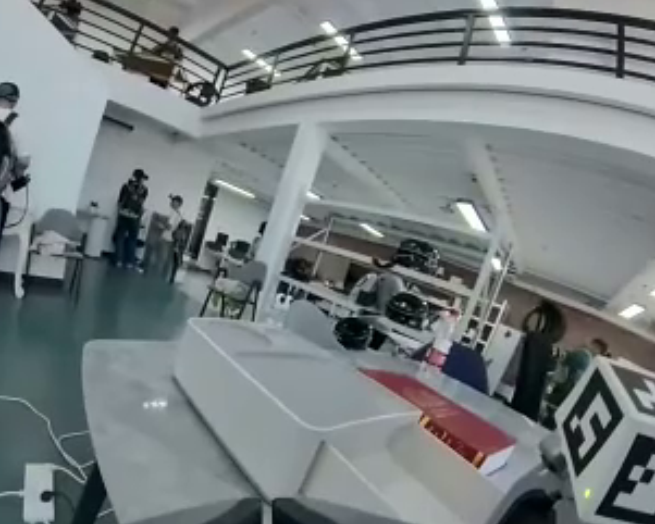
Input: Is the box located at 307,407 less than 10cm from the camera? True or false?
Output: False.
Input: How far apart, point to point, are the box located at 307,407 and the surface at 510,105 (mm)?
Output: 2885mm.
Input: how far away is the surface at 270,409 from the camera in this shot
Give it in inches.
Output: 9.9in.
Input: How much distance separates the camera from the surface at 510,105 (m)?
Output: 2.400m.
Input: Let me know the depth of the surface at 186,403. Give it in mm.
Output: 338mm.
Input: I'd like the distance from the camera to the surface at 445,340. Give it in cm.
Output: 103.6cm.
